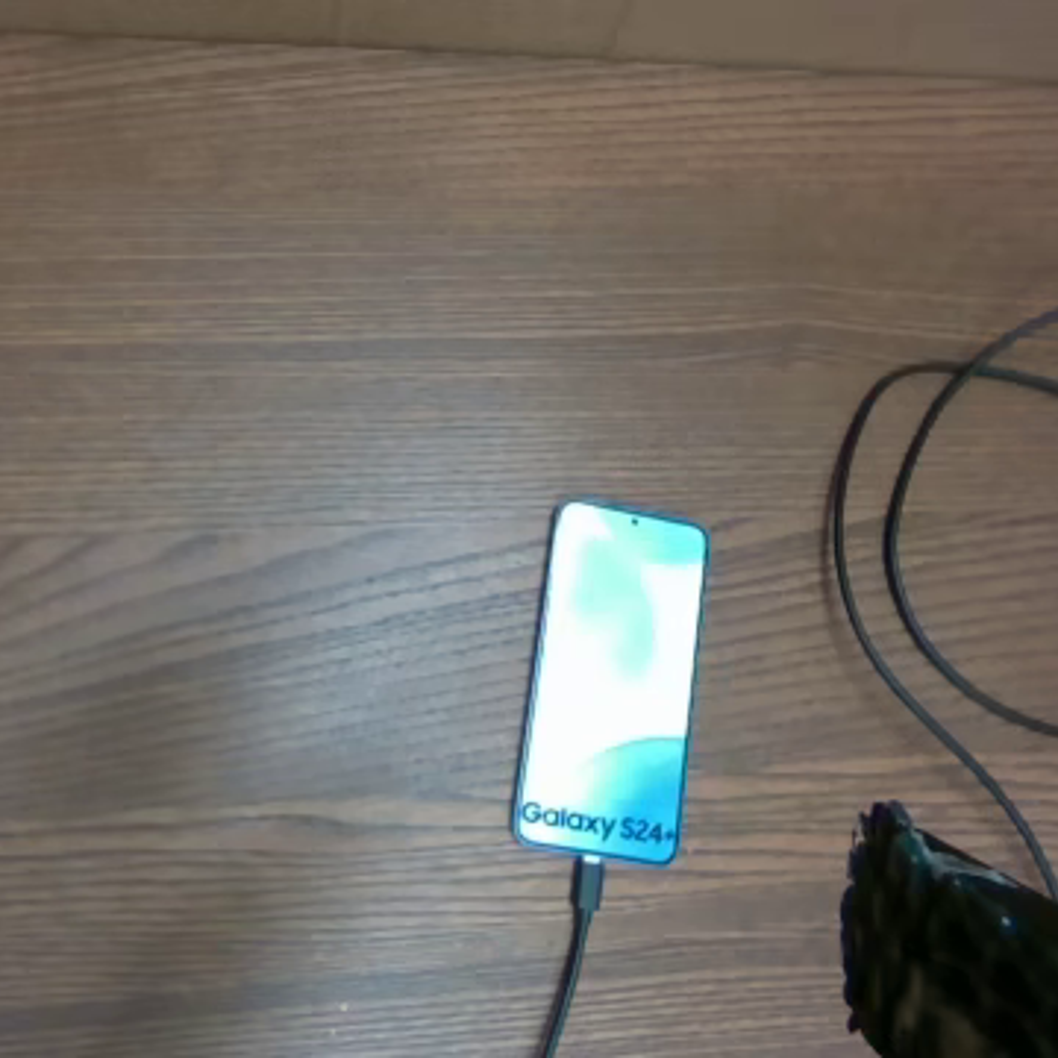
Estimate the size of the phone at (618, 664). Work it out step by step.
Real size ≈ 15.7 cm
Opposite edges: (592, 853), (639, 513)
Size in the image = sqrt((639 - 592)^2 + (853 - 513)^2) = 343 px
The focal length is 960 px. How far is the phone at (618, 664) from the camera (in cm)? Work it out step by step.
Distance from the camera = focal length * real size / size in the image = 960 * 15.7 / 343 = 43.9 cm
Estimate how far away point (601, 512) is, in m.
0.452
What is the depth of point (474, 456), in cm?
45.6
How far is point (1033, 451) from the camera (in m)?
0.502
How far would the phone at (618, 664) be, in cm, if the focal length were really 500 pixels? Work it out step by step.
Distance from the camera = focal length * real size / size in the image = 500 * 15.7 / 343 = 22.9 cm
